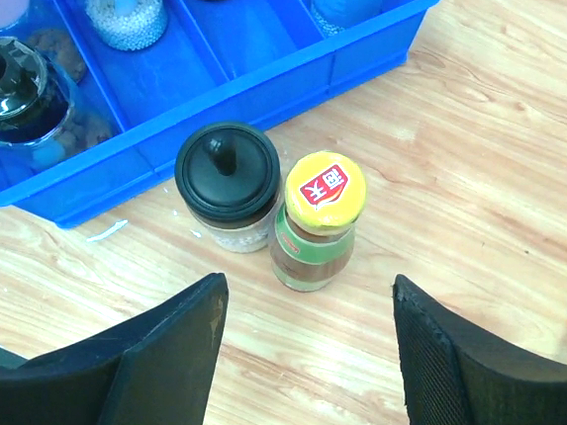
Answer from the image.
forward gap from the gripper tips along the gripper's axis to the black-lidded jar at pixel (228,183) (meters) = 0.098
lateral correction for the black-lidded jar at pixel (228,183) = left
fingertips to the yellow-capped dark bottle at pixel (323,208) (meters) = 0.032
